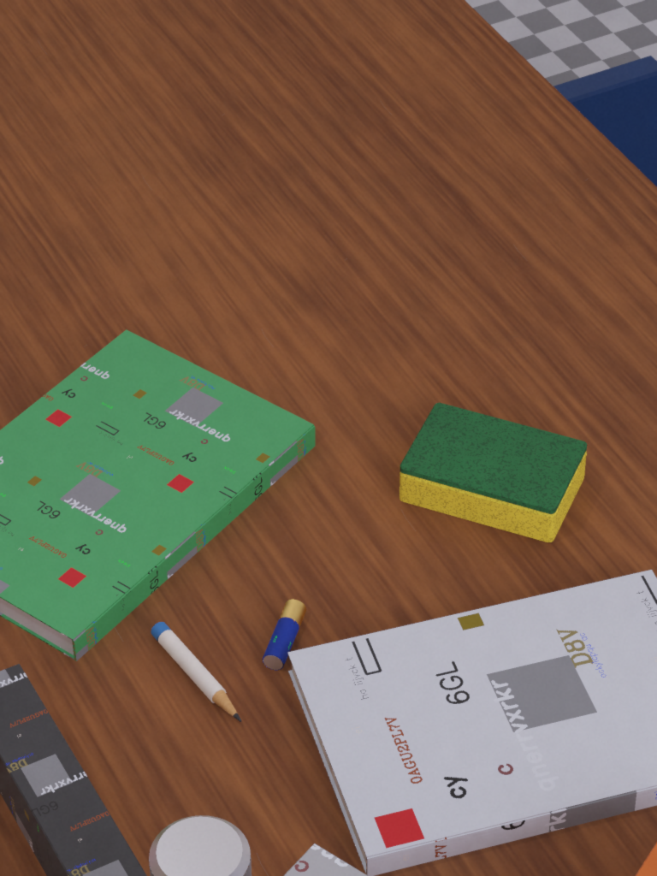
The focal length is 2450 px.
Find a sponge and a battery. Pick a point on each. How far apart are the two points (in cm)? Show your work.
Sponge: pixel (493, 471), depth ≈ 163.2 cm
Battery: pixel (284, 635), depth ≈ 155.2 cm
Gap in the image plane ≈ 17.1 cm
Depth gap = 163.2 - 155.2 = 8.0 cm
Total distance = √(gap in the image plane² + depth gap²) = √(17.1² + 8.0²) = 18.9 cm
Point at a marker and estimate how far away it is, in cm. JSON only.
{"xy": [192, 667], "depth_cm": 153.7}
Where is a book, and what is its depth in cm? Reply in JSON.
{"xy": [127, 485], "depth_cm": 164.5}
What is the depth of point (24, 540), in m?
1.61
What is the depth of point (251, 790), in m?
1.48
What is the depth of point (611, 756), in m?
1.47
